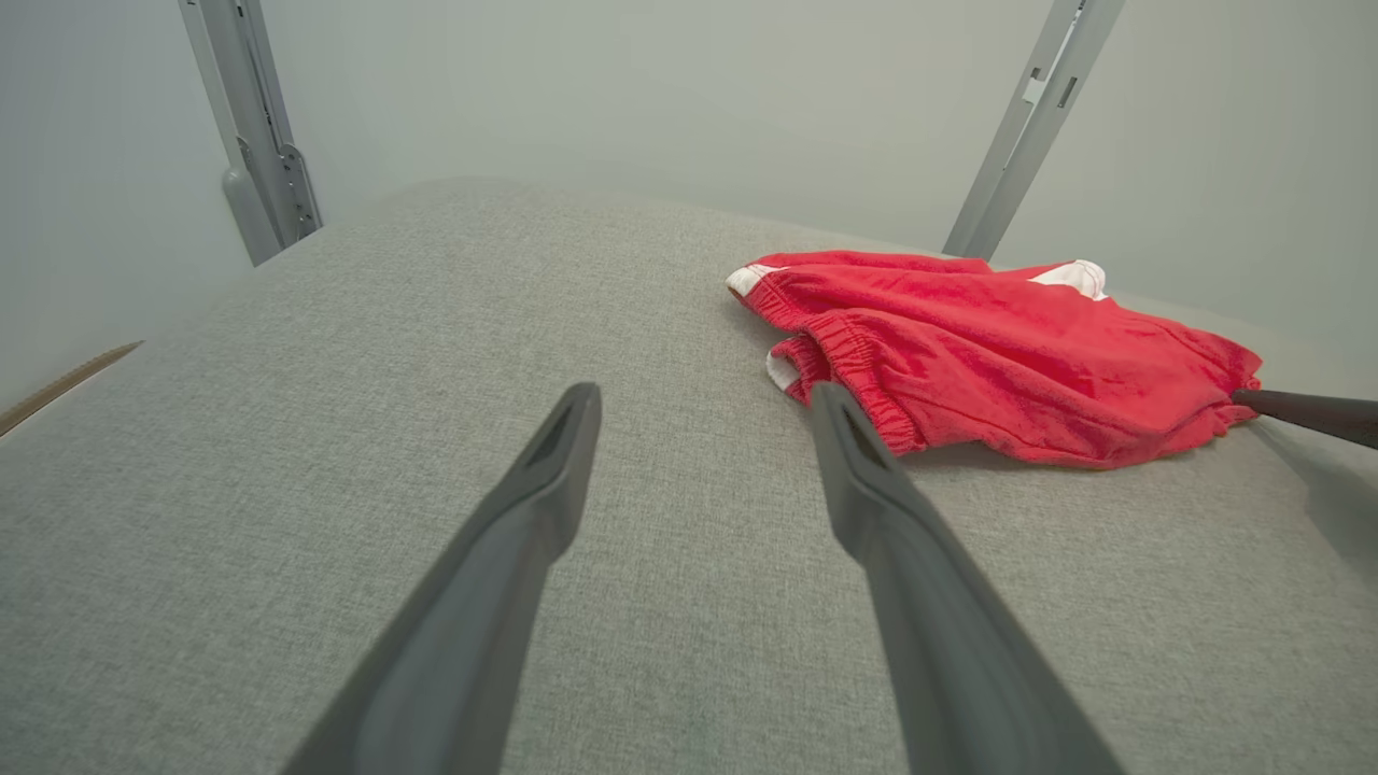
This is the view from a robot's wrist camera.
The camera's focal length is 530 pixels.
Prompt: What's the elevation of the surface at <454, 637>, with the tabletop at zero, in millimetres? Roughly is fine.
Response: Relative to the tabletop, the height of the surface at <454, 637> is 112 mm.

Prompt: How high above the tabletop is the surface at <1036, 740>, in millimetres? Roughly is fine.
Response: Relative to the tabletop, the height of the surface at <1036, 740> is 121 mm.

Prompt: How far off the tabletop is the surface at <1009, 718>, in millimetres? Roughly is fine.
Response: Measured up from the tabletop, the surface at <1009, 718> is at 121 mm.

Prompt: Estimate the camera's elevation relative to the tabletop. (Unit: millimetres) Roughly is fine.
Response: The lens's height over the tabletop is 178 mm.

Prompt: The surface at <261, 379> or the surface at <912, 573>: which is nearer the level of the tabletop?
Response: Of the surface at <261, 379> and the surface at <912, 573>, the surface at <261, 379> is lower.

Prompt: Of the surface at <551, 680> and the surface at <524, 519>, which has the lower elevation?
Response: The one that's lower is the surface at <551, 680>.

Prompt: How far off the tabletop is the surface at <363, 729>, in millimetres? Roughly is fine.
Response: Relative to the tabletop, the height of the surface at <363, 729> is 113 mm.

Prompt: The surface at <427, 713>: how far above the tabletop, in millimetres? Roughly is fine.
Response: Relative to the tabletop, the height of the surface at <427, 713> is 111 mm.

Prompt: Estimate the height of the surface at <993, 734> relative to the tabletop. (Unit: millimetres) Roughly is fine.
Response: The surface at <993, 734> is 120 mm above the tabletop.

